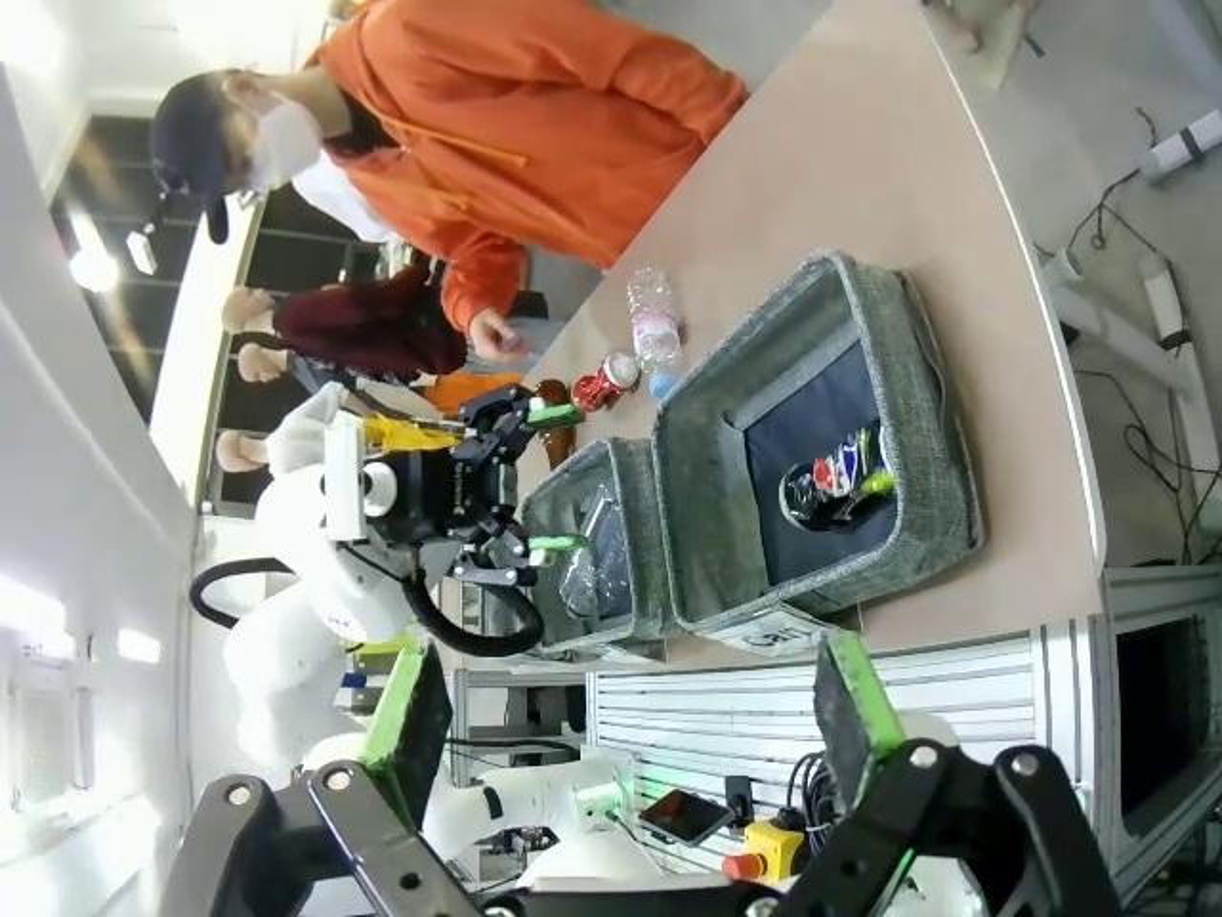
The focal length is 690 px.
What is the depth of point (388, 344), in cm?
225.0
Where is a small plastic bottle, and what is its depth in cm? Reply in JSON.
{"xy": [652, 297], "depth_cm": 82.2}
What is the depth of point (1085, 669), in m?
0.43
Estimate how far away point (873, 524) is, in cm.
49.1
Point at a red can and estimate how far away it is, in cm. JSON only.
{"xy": [617, 373], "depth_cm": 89.6}
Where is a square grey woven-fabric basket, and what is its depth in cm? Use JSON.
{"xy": [722, 568], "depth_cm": 64.1}
